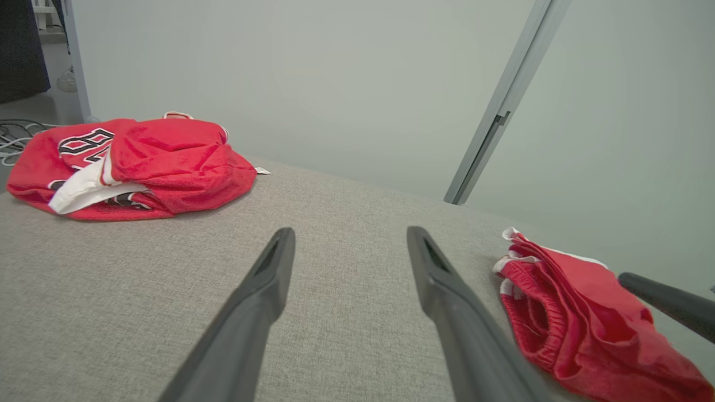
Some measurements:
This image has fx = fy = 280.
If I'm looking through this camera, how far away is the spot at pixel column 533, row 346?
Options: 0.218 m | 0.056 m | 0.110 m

0.218 m

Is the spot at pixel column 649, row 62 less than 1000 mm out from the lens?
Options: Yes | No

Yes

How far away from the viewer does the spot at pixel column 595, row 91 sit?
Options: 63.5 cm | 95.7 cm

63.5 cm

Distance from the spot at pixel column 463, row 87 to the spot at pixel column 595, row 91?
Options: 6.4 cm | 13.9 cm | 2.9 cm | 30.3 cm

30.3 cm

